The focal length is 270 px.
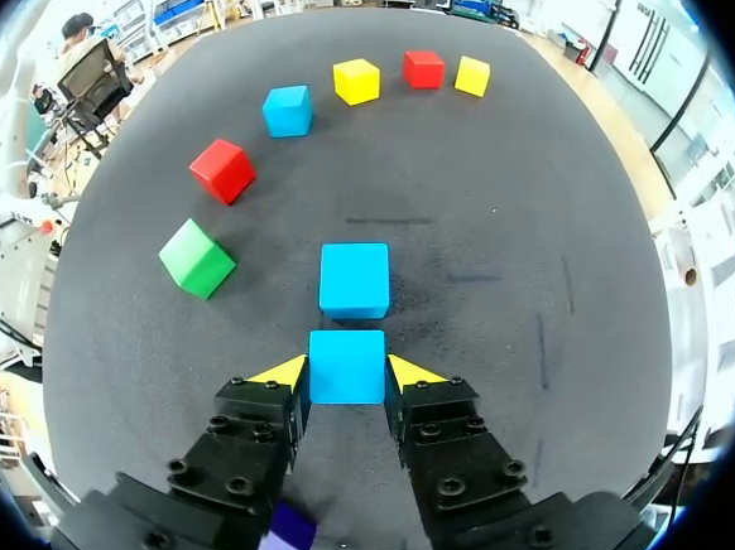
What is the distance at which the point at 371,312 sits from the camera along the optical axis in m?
0.12

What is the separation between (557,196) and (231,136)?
0.910ft

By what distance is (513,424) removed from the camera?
0.12m

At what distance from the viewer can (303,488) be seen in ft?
0.35

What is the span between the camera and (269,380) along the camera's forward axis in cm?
7.9

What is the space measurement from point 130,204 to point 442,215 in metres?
0.26

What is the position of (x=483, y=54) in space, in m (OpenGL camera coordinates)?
(0.165, 0.301, -0.248)

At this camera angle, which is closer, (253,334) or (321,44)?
(253,334)

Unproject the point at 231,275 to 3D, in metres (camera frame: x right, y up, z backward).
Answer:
(-0.081, -0.001, -0.146)

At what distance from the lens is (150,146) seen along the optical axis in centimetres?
19.0

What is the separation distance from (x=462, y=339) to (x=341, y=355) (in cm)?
7.3

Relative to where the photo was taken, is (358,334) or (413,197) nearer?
(358,334)

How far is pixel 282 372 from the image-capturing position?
0.09m

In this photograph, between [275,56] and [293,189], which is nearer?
[293,189]

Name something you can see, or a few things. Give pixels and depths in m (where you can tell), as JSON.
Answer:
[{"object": "purple cube", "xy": [286, 530]}, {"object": "held blue cube", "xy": [346, 366], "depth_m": 0.096}]

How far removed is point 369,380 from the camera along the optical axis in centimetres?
9.5

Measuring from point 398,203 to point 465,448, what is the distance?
0.14 meters

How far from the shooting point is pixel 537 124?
19.8cm
